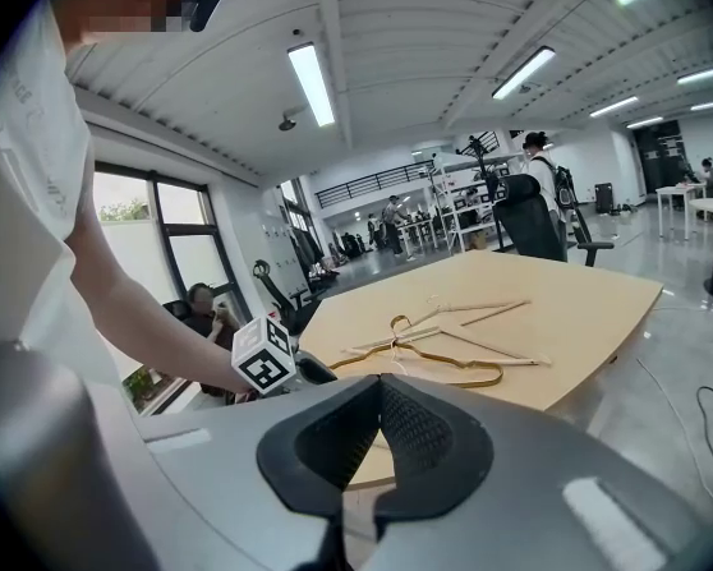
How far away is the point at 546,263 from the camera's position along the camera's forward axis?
0.51m

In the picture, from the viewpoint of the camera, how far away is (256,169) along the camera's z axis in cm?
297.3

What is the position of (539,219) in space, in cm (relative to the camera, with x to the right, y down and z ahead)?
(107.9, -39.4, 81.0)

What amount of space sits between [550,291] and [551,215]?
37.34 inches

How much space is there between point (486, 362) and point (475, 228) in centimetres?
340.3

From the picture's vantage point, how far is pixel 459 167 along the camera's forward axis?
2.85m

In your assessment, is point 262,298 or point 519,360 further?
point 262,298

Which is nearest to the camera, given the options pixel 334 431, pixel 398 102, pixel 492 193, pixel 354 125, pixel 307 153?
pixel 334 431

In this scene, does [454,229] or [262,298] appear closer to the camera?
[262,298]

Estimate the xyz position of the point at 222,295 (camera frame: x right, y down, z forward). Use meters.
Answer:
(-1.797, 0.146, 2.370)

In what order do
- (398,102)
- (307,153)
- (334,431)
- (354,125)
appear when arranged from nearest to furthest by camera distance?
(334,431) → (398,102) → (354,125) → (307,153)

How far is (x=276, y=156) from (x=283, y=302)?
8.603ft

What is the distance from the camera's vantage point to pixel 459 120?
8.961 feet

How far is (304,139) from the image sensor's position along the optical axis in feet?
8.61

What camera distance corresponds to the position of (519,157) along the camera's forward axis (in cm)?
257.9

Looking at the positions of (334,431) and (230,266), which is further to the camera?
(230,266)

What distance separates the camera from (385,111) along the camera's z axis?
7.767 feet

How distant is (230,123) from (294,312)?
2.35 metres

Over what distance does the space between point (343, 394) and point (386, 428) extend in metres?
0.04

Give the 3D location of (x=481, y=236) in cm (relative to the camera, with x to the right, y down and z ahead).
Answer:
(222.8, -87.4, 297.8)

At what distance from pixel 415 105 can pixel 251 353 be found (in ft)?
12.34

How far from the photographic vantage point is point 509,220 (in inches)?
33.07

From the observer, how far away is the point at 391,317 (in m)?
0.60
